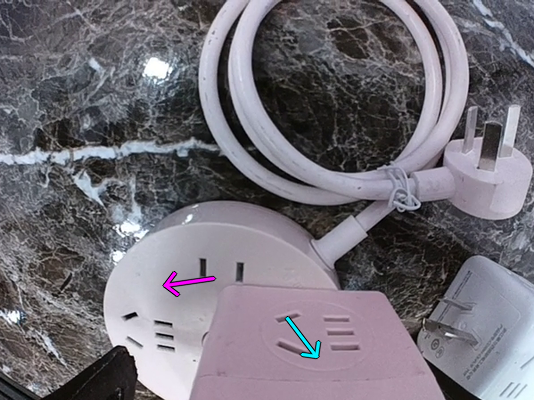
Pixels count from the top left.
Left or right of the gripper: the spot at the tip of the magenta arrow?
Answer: Left, that's it.
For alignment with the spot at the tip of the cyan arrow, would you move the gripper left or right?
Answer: Right!
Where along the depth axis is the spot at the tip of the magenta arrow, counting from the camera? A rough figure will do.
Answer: Somewhere near 4 in.
